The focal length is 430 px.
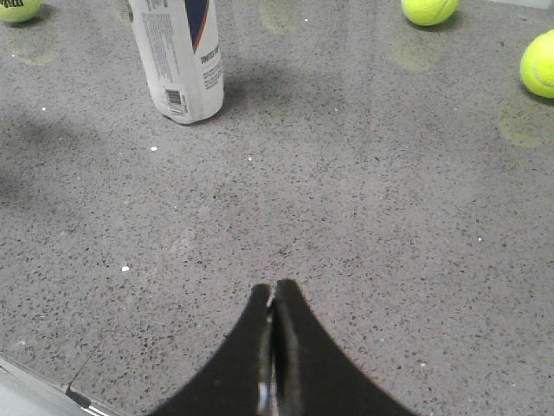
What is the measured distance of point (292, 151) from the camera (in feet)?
1.33

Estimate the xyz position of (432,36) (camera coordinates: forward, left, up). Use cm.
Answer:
(53.2, -19.6, 19.9)

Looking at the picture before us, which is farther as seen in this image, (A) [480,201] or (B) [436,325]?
(A) [480,201]

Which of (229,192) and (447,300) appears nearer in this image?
(447,300)

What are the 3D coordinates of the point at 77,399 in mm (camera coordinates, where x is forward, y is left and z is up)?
(271, 124, -126)

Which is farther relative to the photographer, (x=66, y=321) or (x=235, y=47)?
(x=235, y=47)

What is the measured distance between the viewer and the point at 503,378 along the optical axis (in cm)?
26.5

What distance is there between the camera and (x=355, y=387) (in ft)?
0.22

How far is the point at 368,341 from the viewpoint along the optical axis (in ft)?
0.93

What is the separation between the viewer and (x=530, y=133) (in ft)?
1.35

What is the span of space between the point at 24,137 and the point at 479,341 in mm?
437

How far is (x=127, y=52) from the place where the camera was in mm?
527

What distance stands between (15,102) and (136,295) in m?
0.30

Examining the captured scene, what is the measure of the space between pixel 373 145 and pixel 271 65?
0.564ft

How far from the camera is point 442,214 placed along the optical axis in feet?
1.15

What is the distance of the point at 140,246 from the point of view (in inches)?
13.29

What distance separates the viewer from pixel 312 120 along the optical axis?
17.03 inches

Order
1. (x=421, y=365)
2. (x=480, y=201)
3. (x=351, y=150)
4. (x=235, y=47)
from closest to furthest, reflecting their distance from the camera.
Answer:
(x=421, y=365), (x=480, y=201), (x=351, y=150), (x=235, y=47)

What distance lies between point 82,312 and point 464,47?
1.618 ft

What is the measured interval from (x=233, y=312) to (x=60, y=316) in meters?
0.12

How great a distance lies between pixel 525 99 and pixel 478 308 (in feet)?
0.86

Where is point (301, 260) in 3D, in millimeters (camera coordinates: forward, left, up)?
(324, -21, -47)

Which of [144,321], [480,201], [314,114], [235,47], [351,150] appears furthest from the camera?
[235,47]
